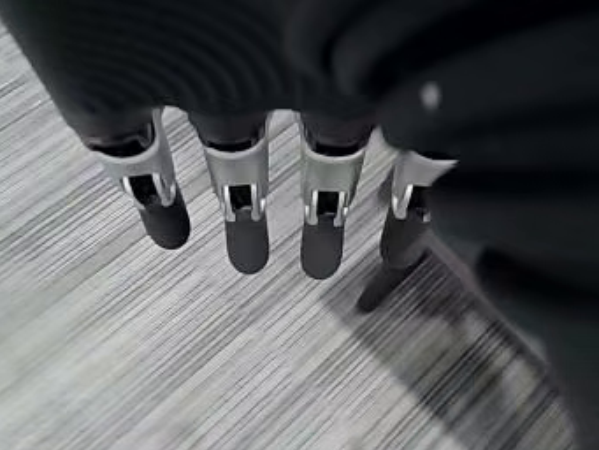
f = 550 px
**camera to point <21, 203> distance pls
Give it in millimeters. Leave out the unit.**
682

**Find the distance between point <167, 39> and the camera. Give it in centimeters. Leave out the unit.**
8.5

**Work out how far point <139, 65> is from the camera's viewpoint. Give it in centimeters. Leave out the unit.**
9.0

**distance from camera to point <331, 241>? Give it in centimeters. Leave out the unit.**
17.8

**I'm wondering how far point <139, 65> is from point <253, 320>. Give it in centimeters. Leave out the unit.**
57.9

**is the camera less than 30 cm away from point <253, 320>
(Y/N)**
N

